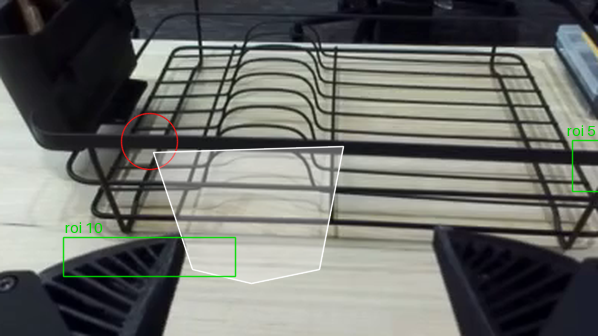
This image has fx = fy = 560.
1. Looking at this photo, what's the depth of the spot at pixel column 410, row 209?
approx. 0.425 m
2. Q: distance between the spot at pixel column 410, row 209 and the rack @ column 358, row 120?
approx. 0.129 m
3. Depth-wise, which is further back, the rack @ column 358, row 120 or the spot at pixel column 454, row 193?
the rack @ column 358, row 120
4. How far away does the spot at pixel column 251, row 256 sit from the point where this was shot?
approx. 0.388 m
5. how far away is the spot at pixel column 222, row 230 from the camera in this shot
approx. 0.409 m
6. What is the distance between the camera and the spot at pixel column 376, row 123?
approx. 0.519 m
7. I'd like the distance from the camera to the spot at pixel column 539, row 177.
approx. 0.448 m
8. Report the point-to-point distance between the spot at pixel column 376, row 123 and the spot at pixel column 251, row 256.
approx. 0.197 m
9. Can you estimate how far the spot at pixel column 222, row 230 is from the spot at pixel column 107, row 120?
approx. 0.142 m
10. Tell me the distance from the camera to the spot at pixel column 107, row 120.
approx. 0.461 m
